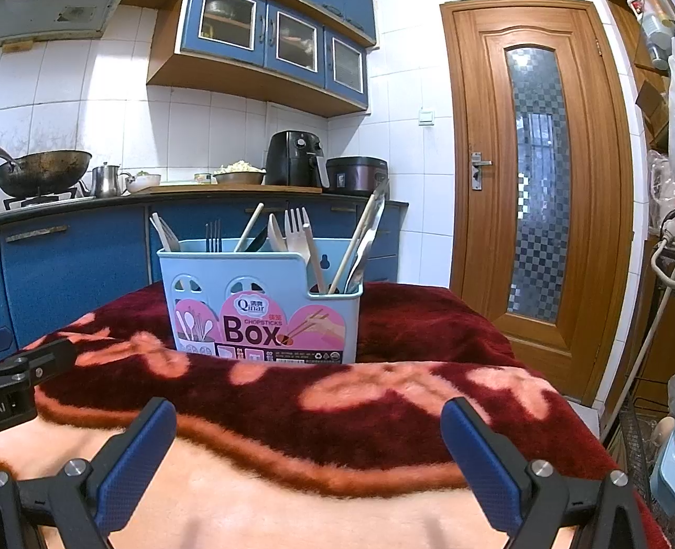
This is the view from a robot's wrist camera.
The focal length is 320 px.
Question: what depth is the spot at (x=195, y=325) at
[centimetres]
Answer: Approximately 28.0 cm.

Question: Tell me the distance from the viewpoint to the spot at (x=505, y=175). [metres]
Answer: Maybe 1.268 m.

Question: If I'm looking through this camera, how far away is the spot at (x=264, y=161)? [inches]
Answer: About 59.9 in from the camera.

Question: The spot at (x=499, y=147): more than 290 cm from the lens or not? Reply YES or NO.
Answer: NO.

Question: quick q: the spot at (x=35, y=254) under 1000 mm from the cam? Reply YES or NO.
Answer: YES.

